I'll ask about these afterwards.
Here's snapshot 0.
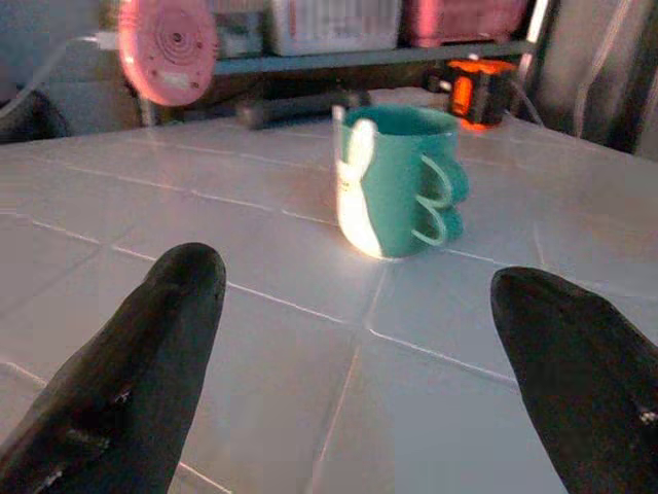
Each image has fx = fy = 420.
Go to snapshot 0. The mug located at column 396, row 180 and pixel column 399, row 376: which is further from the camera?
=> The mug located at column 396, row 180
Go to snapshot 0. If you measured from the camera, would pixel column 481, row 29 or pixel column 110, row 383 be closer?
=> Pixel column 110, row 383
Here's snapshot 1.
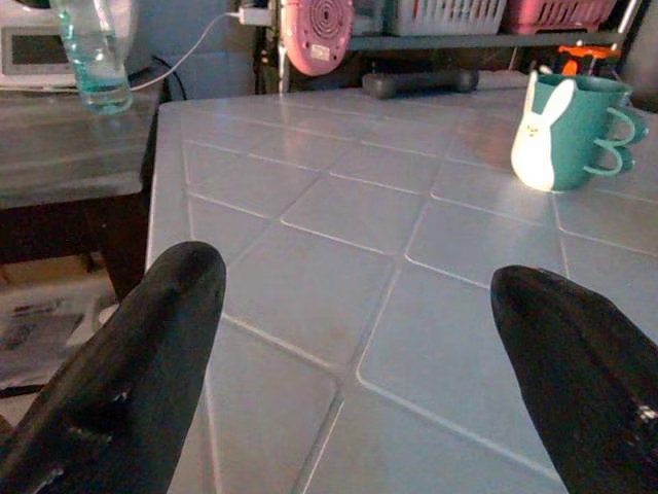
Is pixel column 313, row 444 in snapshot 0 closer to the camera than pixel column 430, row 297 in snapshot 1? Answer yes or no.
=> Yes
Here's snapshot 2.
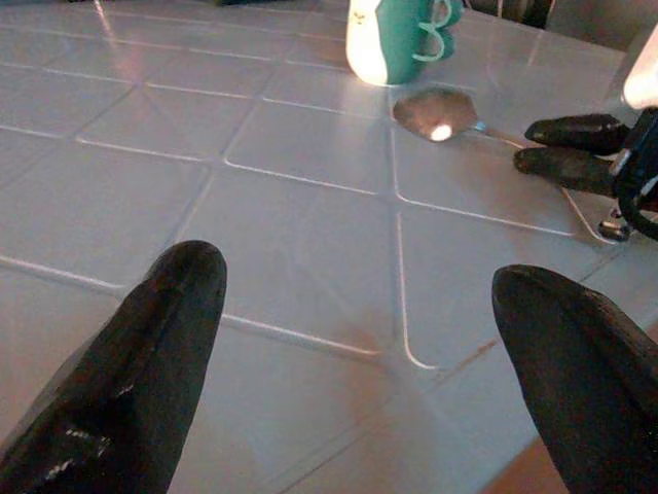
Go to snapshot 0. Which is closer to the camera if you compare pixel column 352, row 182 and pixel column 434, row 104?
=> Pixel column 352, row 182
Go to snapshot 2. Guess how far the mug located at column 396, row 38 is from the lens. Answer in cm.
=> ~33.9 centimetres
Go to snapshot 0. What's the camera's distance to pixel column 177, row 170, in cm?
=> ~46.0 centimetres
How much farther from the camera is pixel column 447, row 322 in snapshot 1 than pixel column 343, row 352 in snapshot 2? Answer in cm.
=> 7.9 centimetres
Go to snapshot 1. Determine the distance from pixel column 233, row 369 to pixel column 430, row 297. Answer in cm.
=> ~12.1 centimetres
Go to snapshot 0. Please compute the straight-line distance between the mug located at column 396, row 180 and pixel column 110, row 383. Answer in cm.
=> ~21.5 centimetres
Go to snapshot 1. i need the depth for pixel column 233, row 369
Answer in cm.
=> ~20.0 centimetres
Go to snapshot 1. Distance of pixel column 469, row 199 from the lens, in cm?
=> ~36.8 centimetres
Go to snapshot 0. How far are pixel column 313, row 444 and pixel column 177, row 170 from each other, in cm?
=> ~36.6 centimetres
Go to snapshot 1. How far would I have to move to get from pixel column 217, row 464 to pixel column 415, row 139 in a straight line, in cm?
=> ~43.1 centimetres
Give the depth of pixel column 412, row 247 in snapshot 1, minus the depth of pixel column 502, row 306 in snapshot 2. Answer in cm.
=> 20.3 centimetres
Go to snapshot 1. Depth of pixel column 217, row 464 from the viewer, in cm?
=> ~15.9 centimetres
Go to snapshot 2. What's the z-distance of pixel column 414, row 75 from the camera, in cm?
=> ~37.0 centimetres
